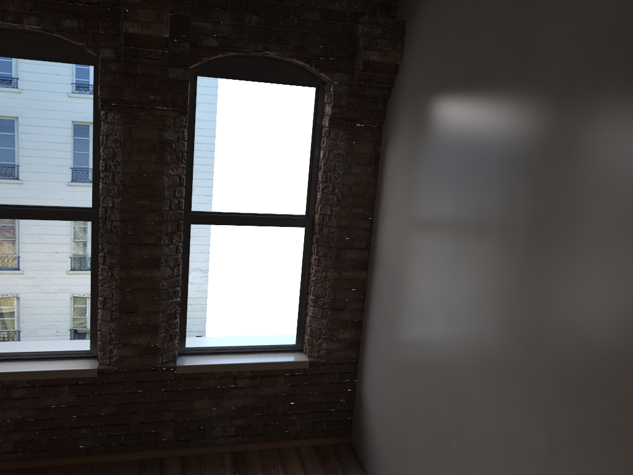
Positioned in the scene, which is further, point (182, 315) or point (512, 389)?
point (182, 315)

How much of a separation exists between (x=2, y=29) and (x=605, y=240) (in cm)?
343

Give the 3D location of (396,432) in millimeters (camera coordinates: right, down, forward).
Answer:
(504, 1384, 3449)

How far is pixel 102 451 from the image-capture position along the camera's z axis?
3793 millimetres

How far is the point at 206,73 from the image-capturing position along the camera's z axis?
143 inches

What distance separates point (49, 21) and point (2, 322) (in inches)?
77.2

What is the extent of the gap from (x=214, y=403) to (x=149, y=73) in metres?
2.31

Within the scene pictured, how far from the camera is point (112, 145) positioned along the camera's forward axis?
346 cm

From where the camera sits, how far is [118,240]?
355 cm

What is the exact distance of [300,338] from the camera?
4.17 metres

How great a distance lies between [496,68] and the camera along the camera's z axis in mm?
2526

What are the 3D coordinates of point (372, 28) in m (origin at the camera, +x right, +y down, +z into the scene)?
(0.36, -1.16, 3.48)

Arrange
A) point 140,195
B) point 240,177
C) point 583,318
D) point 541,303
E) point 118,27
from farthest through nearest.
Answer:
point 240,177 → point 140,195 → point 118,27 → point 541,303 → point 583,318

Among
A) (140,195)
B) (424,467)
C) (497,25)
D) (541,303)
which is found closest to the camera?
(541,303)

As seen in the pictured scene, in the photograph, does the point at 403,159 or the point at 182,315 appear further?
the point at 182,315

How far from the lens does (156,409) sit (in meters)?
3.84

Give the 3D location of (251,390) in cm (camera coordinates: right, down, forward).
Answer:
(-47, 130, 399)

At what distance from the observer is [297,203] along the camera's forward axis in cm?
401

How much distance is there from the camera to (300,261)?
4072 mm

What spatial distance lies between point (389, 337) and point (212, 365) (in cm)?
127

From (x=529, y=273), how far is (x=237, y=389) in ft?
8.08

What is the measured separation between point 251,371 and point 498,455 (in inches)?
78.9

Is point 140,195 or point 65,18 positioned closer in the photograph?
point 65,18
